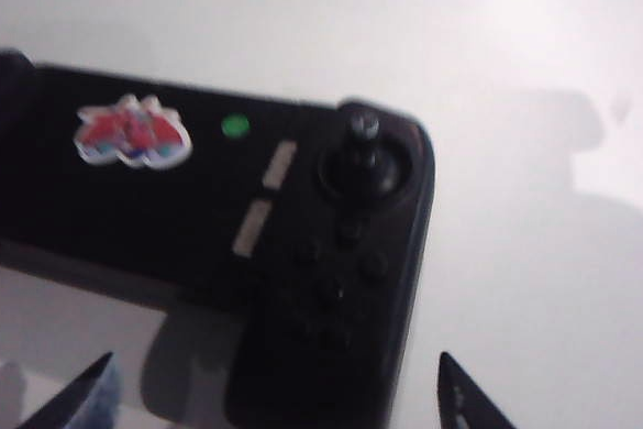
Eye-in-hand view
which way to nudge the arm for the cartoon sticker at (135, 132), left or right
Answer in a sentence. From the hand's current position, the cartoon sticker at (135, 132) is to the left.
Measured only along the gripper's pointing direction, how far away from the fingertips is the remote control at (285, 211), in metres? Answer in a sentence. Projected onto the approach axis, the distance from the fingertips to the remote control at (285, 211) comes to 0.056 meters.
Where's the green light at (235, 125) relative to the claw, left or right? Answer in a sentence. Relative to the end effector, the green light at (235, 125) falls on the left.
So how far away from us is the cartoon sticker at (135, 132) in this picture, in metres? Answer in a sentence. Relative to the camera, the cartoon sticker at (135, 132) sits at a depth of 0.186 meters.
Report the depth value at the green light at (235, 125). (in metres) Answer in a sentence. The green light at (235, 125) appears at a camera distance of 0.183 meters.
